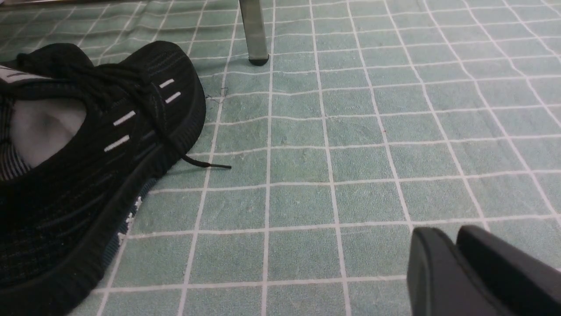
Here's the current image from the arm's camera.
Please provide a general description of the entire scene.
A black, shoe-like item with laces and small pale marks lies at the left on a muted green surface crossed by pale lines. A grey metallic leg stands at the top, supporting something mostly out of view. Dark gripper fingers are visible in the lower right corner.

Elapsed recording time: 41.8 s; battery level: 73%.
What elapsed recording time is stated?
41.8 s

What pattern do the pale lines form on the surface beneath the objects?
The pale lines form a slightly wavy grid.

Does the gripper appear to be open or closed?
Closed, or nearly closed

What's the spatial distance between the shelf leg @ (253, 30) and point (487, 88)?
~22.8 centimeters

